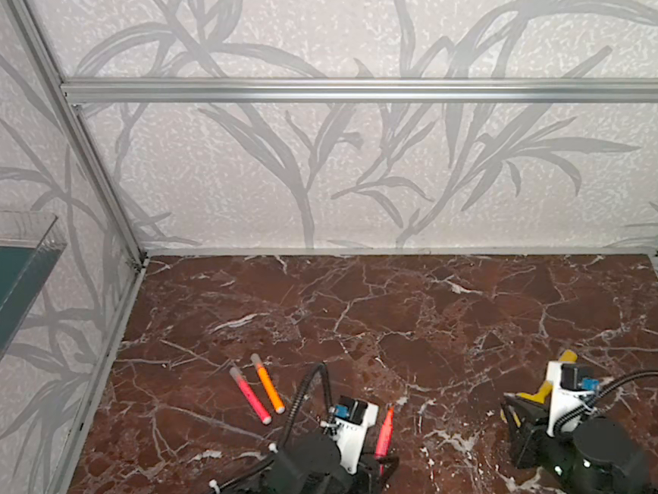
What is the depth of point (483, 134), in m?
1.063
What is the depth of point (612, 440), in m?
0.587
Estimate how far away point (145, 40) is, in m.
0.918
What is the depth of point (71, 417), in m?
1.035
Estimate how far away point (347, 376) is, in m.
1.043
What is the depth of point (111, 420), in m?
0.980
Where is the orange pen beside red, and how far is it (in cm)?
(257, 360), 105.3 cm
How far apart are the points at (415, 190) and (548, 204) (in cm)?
29.1
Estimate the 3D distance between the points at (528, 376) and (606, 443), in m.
0.462
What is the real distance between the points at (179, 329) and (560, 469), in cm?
77.2
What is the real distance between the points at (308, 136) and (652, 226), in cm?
77.2
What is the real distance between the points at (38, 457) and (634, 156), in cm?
122.0
